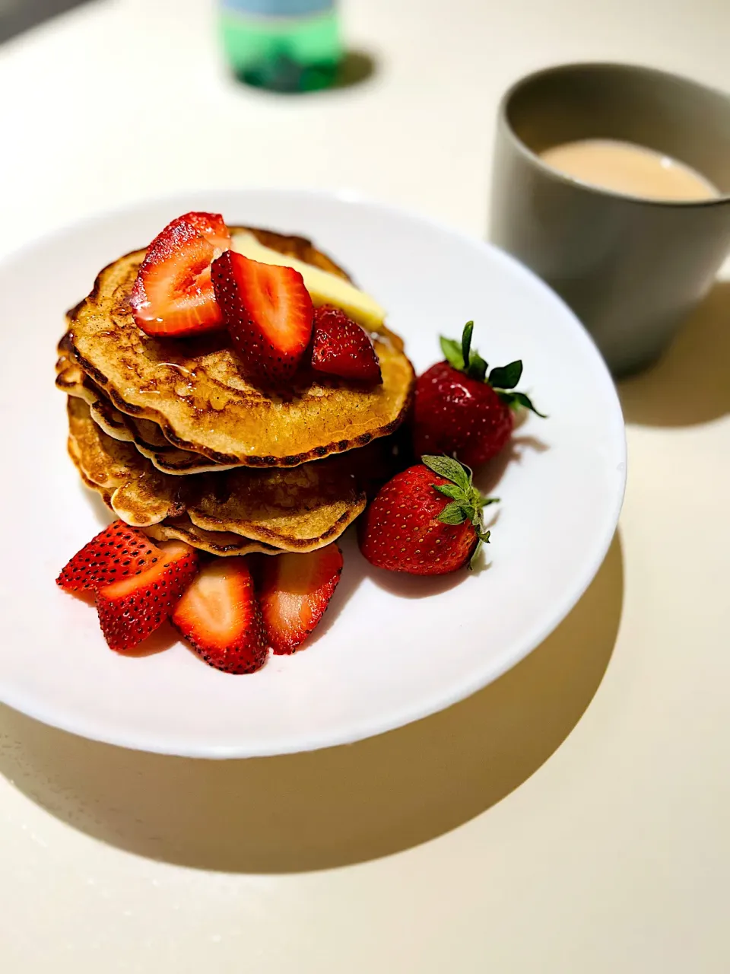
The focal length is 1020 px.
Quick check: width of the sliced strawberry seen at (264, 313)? 2.9 cm wide.
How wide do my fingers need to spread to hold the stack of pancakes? 11.1 cm, roughly.
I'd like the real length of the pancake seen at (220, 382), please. I make the pancake seen at (220, 382) about 11.3 cm.
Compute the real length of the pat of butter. I'd put the pat of butter at 6.3 cm.
